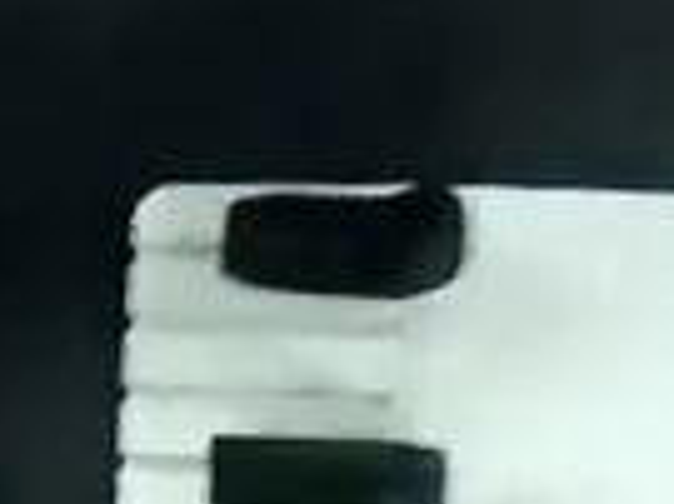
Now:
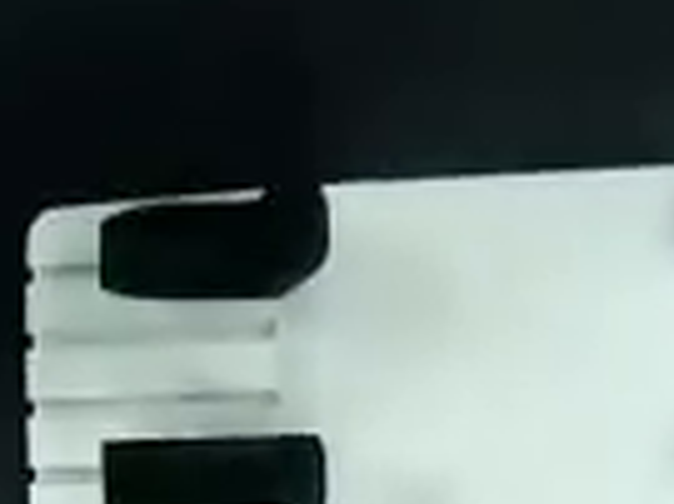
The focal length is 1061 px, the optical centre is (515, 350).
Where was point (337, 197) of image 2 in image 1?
[471, 200]
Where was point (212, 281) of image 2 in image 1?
[338, 277]
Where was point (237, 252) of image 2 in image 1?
[367, 248]
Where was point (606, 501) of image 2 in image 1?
out of view
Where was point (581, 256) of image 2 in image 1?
out of view
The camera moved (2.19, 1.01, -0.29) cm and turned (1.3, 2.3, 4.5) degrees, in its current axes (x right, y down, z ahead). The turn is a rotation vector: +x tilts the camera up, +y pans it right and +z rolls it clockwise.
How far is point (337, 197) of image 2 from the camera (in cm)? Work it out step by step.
Same point in image 1: (471, 200)
Lens distortion: small
Corrected for the turn = (471, 200) rotated by (-1.3, -2.3, -4.5) degrees = (418, 230)
Parallax in x = 418 - 337 = 81 px
Pixels from centre = 418 - 515 = -97 px
Depth = (focal length * move right - pixels from centre * move ahead) / parallax = (1061 * 2.19 - (-97) * (-0.29)) / 81 = (2323.59 - 28.13) / 81 = 2295.46 / 81 = 28.3 cm
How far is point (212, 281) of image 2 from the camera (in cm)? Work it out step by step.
Same point in image 1: (338, 277)
Lens distortion: too large to triangulate
Estimated depth ≈ 26.7 cm
